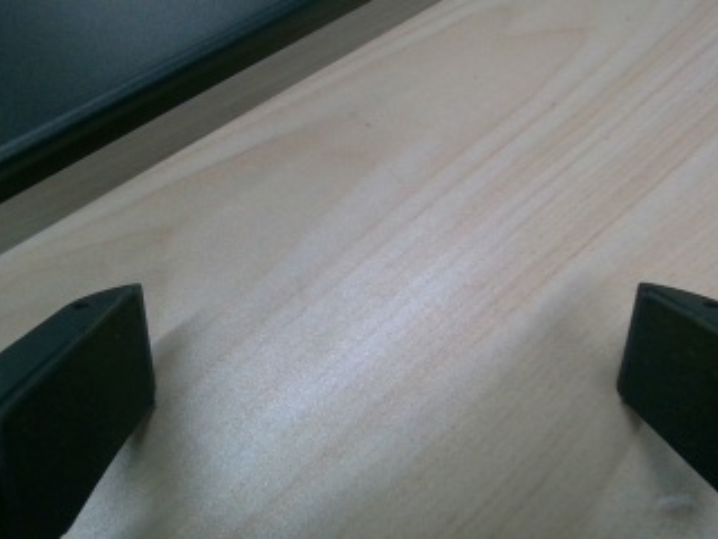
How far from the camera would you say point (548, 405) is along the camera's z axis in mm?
112

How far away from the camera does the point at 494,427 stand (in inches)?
4.31

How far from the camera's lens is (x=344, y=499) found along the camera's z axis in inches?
4.00

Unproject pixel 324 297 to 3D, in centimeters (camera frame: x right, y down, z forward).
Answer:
(-0.9, 0.7, 12.3)

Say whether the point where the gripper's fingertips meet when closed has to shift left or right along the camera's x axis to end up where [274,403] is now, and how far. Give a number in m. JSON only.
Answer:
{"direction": "left", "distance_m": 0.024}

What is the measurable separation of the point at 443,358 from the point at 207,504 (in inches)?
2.40

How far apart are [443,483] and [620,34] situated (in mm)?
161

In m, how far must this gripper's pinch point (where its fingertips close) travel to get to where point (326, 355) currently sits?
0.018

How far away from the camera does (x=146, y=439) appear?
9.3 cm

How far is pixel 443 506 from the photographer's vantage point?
0.102 meters

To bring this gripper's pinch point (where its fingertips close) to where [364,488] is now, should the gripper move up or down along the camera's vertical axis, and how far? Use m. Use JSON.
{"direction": "down", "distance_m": 0.039}

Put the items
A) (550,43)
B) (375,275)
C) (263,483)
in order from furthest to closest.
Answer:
(550,43) > (375,275) > (263,483)

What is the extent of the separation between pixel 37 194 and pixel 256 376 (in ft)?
0.285

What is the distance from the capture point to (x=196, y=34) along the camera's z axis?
159 millimetres

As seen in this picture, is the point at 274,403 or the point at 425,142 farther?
the point at 425,142

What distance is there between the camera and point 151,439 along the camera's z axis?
9.3 cm

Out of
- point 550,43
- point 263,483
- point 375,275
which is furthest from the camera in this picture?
point 550,43

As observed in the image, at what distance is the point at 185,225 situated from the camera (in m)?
0.129

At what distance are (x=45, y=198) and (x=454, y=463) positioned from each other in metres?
0.130

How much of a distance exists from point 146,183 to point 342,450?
0.091m

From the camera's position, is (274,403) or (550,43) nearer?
(274,403)

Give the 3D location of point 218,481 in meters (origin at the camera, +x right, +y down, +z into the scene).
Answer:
(-0.030, 0.045, 0.102)

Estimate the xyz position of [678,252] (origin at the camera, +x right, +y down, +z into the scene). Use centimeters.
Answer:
(8.3, -0.4, 13.0)

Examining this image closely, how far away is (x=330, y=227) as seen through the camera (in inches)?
5.21

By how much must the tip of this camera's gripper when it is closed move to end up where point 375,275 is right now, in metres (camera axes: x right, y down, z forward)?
(0.000, -0.006, 0.013)

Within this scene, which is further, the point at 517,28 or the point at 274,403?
the point at 517,28

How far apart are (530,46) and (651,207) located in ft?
0.229
